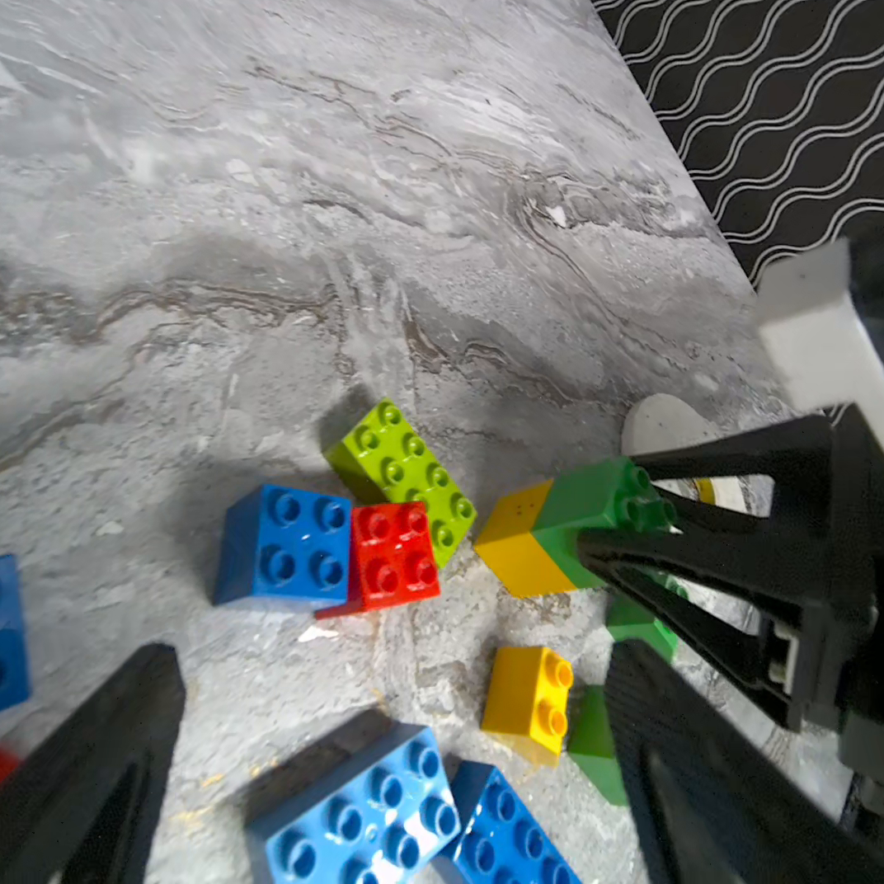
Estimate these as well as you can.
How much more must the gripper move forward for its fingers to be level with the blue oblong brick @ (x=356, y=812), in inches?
1.2 inches.
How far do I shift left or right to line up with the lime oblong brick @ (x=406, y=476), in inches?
Right by 0.1 inches.
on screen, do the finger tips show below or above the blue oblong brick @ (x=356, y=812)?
Above.
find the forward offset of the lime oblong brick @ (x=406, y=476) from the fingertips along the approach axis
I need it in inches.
4.7 inches.
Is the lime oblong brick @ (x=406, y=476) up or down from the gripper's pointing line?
Down.
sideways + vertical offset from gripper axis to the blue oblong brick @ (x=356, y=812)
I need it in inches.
Left by 0.5 inches; down by 4.0 inches.
